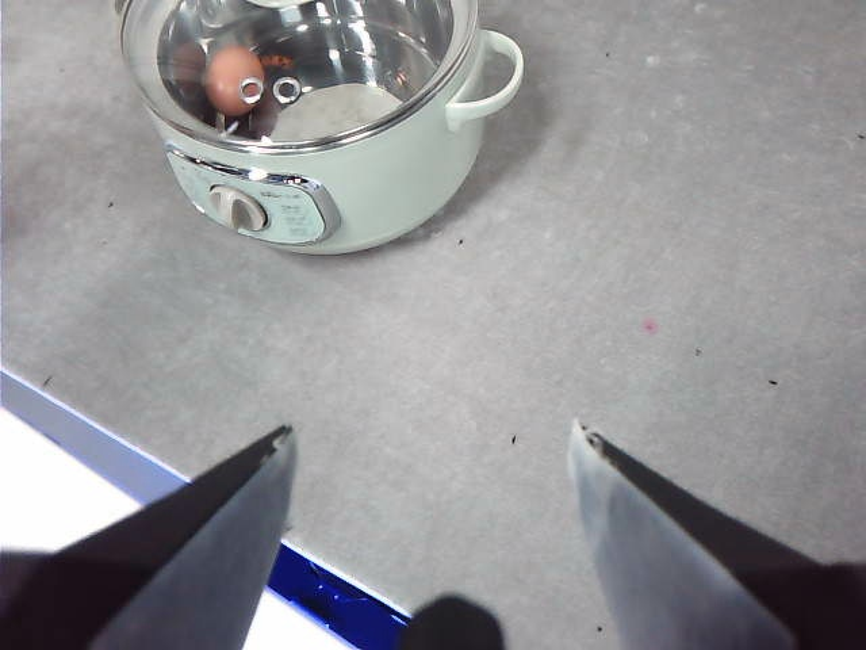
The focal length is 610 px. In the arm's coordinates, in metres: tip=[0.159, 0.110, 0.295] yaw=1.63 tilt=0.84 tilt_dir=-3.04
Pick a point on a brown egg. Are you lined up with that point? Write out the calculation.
Brown egg: pixel (232, 72)
Spot straight below the gripper: (454, 567)
Gap right in the picture ≈ -0.167 m
Gap up in the picture ≈ 0.332 m
Picture right, in the arm's axes = (cos(yaw), sin(yaw)) = (cos(1.63), sin(1.63)) = (-0.059, 0.998)
Picture up, in the arm's axes = (-sin(yaw), cos(yaw)) = (-0.998, -0.059)
Move = gap right × picture right + gap up × picture up = -0.167 × (-0.059, 0.998) + 0.332 × (-0.998, -0.059) = (-0.321, -0.186) m
Goal = tip + move = (0.159, 0.110) + (-0.321, -0.186) = (-0.162, -0.076) m
Length of the move = √((-0.321)² + (-0.186)²) = 0.371 m
Lined up (within 0.02 m)? 0.371 ≥ 0.02, so no
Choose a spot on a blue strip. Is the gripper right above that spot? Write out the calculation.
Blue strip: pixel (320, 591)
Spot straight below the gripper: (454, 567)
Gap right in the picture ≈ -0.085 m
Gap up in the picture ≈ -0.014 m
Picture right, in the arm's axes = (cos(yaw), sin(yaw)) = (cos(1.63), sin(1.63)) = (-0.059, 0.998)
Picture up, in the arm's axes = (-sin(yaw), cos(yaw)) = (-0.998, -0.059)
Move = gap right × picture right + gap up × picture up = -0.085 × (-0.059, 0.998) + (-0.014) × (-0.998, -0.059) = (0.019, -0.084) m
Goal = tip + move = (0.159, 0.110) + (0.019, -0.084) = (0.178, 0.026) m
Length of the move = √(0.019² + (-0.084)²) = 0.086 m
Lined up (within 0.02 m)? 0.086 ≥ 0.02, so no
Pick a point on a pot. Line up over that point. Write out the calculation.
Pot: pixel (325, 148)
Spot straight below the gripper: (454, 567)
Gap right in the picture ≈ -0.078 m
Gap up in the picture ≈ 0.222 m
Picture right, in the arm's axes = (cos(yaw), sin(yaw)) = (cos(1.63), sin(1.63)) = (-0.059, 0.998)
Picture up, in the arm's axes = (-sin(yaw), cos(yaw)) = (-0.998, -0.059)
Move = gap right × picture right + gap up × picture up = -0.078 × (-0.059, 0.998) + 0.222 × (-0.998, -0.059) = (-0.217, -0.091) m
Goal = tip + move = (0.159, 0.110) + (-0.217, -0.091) = (-0.058, 0.019) m
Length of the move = √((-0.217)² + (-0.091)²) = 0.235 m
Lined up to begin with (within 0.02 m)? 0.235 ≥ 0.02, so no
